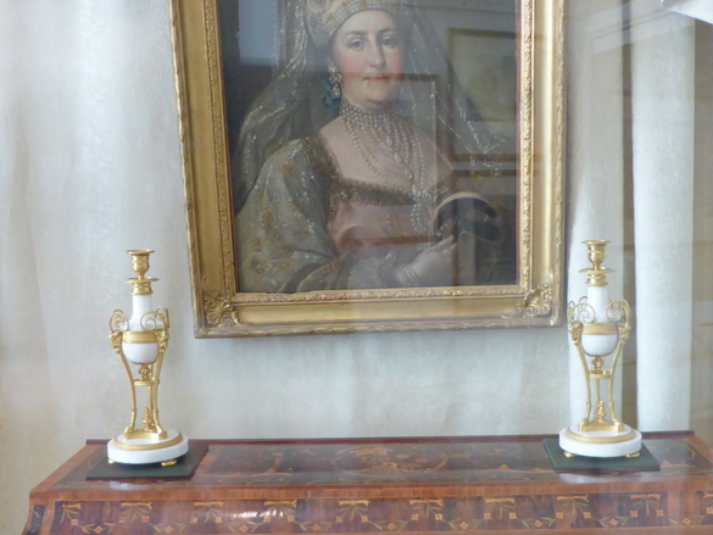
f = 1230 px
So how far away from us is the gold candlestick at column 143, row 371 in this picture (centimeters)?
The gold candlestick at column 143, row 371 sits about 178.8 centimeters away.
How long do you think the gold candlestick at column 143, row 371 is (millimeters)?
Estimated 311 millimeters.
